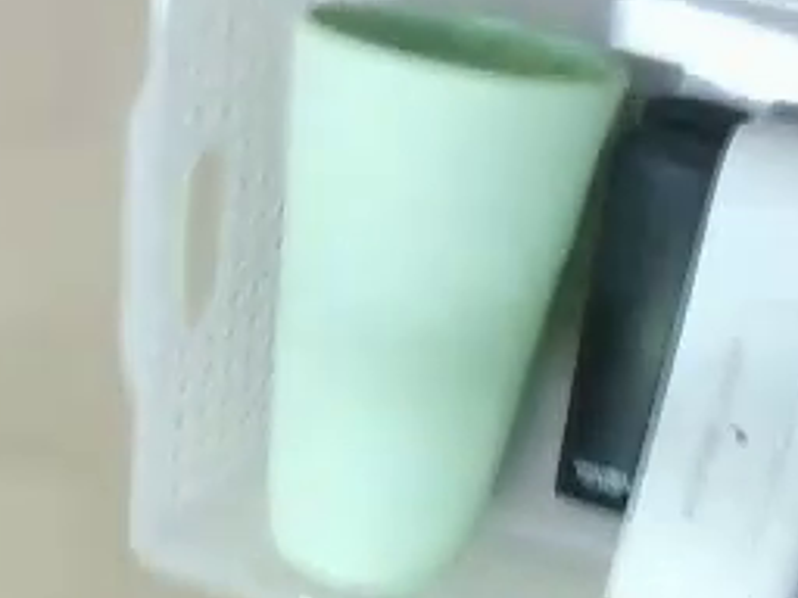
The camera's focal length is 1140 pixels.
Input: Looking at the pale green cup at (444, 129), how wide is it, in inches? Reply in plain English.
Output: To fit around the pale green cup at (444, 129), the fingers should spread 2.8 inches.
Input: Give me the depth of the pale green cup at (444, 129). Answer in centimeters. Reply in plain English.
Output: From where the picture was taken, the pale green cup at (444, 129) is about 26.1 centimeters away.
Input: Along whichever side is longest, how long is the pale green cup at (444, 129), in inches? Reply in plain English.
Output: Measured along its longest side, the pale green cup at (444, 129) is about 6.5 inches.
